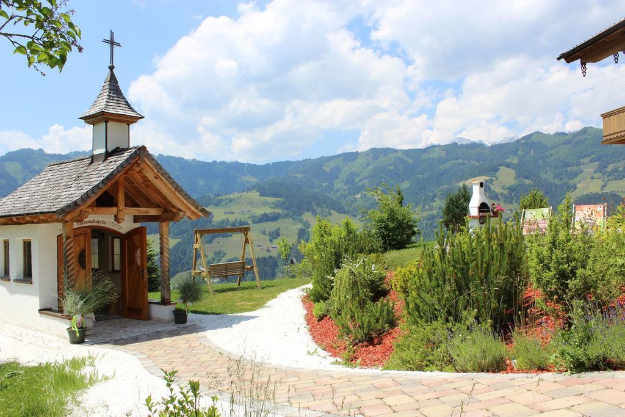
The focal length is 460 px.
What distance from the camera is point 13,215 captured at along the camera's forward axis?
10445 millimetres

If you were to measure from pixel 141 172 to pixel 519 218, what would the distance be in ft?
26.2

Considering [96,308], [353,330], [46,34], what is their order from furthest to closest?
[96,308]
[353,330]
[46,34]

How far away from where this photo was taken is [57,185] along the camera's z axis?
11.0m

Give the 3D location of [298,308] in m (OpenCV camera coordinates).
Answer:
(-0.36, 2.63, 12.23)

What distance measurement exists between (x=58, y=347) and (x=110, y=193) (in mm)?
3565

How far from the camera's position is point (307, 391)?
4859 mm

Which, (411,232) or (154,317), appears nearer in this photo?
(154,317)

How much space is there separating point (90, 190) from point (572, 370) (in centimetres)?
879

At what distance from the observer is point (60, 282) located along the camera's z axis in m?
10.1

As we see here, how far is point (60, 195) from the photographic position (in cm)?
1012

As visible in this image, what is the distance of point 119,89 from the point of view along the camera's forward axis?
39.3 feet

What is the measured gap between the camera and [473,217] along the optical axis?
15008mm

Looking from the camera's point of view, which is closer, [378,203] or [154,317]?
[154,317]

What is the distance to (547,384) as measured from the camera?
4.05 meters

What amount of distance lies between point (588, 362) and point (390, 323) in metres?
3.98

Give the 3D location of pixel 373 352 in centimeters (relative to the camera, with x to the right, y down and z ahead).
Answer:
(97, 227, 731)

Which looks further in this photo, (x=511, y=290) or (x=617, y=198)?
(x=617, y=198)

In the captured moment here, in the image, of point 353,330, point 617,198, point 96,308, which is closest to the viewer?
point 353,330

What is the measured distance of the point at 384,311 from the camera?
7957 mm

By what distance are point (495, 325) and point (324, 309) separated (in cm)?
440

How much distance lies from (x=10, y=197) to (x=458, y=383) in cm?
1225

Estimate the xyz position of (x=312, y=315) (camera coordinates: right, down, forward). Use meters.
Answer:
(0.01, 2.53, 10.92)
